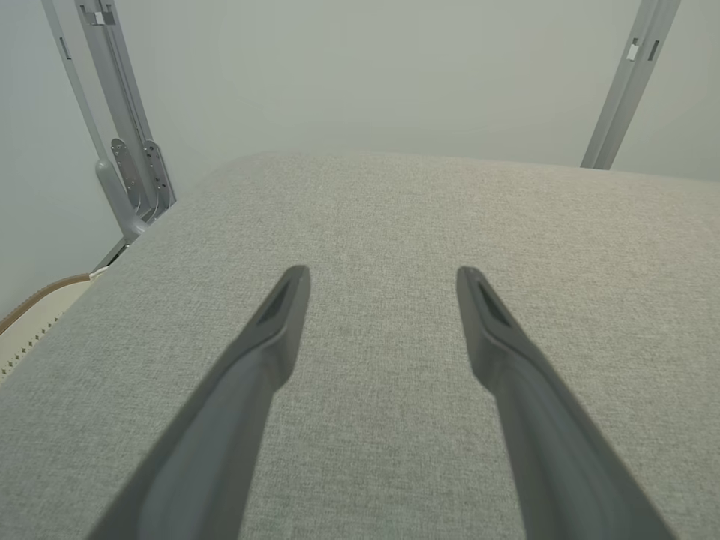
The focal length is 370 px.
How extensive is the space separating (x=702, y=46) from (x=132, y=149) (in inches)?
47.03

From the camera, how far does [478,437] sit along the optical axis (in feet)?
0.63

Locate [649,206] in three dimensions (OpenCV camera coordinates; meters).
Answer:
(0.308, -0.068, 0.363)

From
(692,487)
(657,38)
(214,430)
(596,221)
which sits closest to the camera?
(214,430)

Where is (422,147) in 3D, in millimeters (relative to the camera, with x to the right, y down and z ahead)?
(140, -273, 781)

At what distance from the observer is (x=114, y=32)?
697 mm

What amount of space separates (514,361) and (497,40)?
748 mm

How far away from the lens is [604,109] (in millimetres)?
687

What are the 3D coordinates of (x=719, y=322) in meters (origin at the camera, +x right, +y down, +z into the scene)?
(0.255, 0.038, 0.239)

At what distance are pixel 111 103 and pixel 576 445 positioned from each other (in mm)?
968

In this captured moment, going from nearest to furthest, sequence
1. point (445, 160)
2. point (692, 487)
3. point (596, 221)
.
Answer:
point (692, 487) < point (596, 221) < point (445, 160)

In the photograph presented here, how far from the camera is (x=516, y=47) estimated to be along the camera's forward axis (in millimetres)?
639

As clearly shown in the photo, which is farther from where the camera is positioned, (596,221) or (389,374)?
(596,221)

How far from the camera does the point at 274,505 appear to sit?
0.17 meters

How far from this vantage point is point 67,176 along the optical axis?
0.65 metres

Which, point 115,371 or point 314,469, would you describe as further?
point 115,371

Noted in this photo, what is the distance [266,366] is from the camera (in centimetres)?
7.7

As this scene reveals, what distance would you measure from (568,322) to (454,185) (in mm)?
205

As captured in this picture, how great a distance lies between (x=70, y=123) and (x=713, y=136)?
1.27 meters

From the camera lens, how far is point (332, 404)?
206mm

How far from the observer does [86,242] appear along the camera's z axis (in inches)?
28.22

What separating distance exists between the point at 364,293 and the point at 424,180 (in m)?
0.20

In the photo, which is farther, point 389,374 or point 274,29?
point 274,29
